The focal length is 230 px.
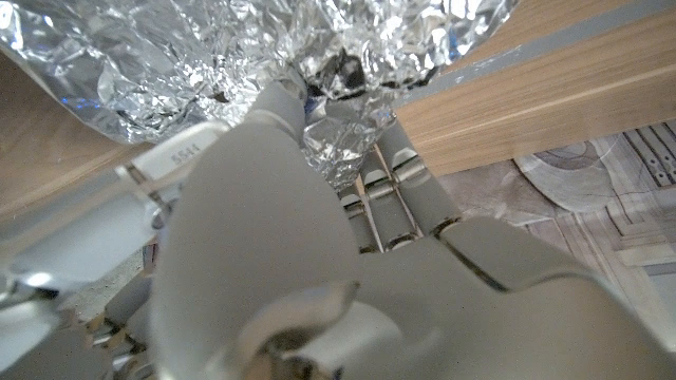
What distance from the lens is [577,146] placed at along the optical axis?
1.144ft

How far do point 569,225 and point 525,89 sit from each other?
0.236 metres

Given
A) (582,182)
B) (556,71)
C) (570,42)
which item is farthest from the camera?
(582,182)

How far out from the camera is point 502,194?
0.370 meters

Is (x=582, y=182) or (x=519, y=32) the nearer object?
(x=519, y=32)

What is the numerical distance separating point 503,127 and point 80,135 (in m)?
0.393

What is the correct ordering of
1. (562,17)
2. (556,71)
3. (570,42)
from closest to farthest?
1. (562,17)
2. (570,42)
3. (556,71)

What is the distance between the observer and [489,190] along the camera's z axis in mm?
380

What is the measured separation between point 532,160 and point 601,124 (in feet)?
0.280

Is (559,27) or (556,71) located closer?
(559,27)

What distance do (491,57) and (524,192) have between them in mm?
283

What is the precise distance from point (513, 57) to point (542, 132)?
0.615 ft

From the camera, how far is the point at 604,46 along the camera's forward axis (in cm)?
16.6

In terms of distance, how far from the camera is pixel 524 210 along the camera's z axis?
1.149 ft

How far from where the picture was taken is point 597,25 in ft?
0.481

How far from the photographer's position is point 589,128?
299 millimetres

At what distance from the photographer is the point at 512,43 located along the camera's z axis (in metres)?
0.151

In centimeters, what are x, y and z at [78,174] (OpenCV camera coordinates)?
(-25.7, -2.0, 23.8)

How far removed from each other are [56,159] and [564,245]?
57.4 cm

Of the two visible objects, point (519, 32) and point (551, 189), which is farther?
point (551, 189)

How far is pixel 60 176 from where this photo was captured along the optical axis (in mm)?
237

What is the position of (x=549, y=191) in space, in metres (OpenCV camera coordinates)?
(0.319, -0.006, 0.346)

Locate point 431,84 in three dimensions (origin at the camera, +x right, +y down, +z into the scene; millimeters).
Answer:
(74, -77, 177)
